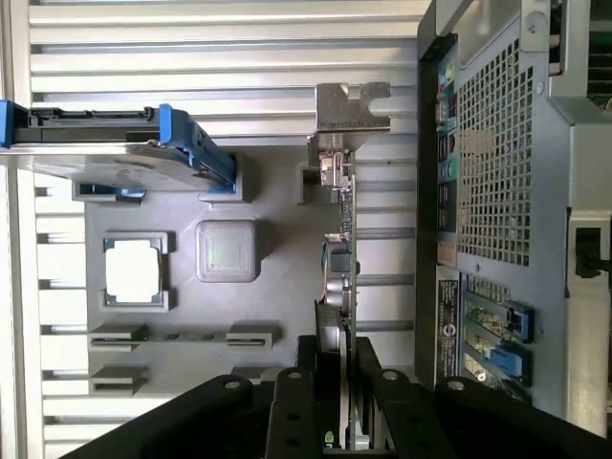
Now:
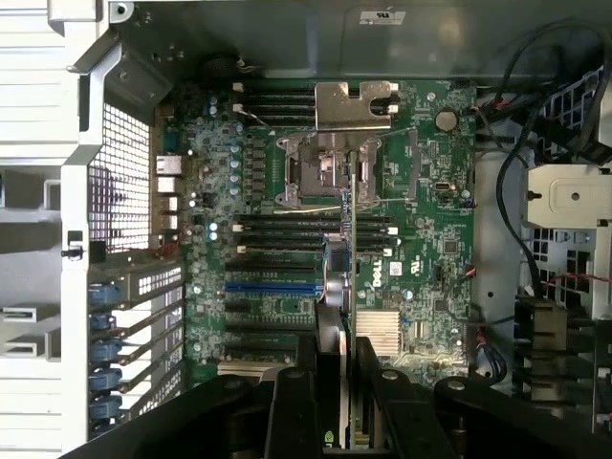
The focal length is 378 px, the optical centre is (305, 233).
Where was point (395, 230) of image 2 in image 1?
out of view
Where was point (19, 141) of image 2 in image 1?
[223, 115]
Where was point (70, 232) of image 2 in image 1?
[580, 231]
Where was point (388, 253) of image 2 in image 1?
out of view
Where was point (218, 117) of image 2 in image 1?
hidden
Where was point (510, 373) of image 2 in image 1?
out of view
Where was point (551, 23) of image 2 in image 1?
out of view
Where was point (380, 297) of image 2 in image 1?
out of view
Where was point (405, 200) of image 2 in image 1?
out of view
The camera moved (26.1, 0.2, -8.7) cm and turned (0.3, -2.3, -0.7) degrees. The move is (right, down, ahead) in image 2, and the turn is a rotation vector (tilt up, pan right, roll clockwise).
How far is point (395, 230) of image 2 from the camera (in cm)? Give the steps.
Match in image 1: out of view, so can't triangulate
Estimated depth ≈ 35.2 cm
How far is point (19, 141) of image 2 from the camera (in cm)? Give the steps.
Match in image 1: (223, 115)
Lens distortion: small
With the camera's turn undone = (223, 115) rotated by (-0.3, 2.3, 0.7) degrees = (240, 117)
Disparity in x = 240 - 19 = 221 px
Pixels from centre = 240 - 305 = -65 px
Depth = (focal length × move right - pixels from centre × move ahead) / disparity = (378 × 26.1 - (-65) × (-8.7)) / 221 = (9865.8 - 565.5) / 221 = 9300.3 / 221 = 42.1 cm
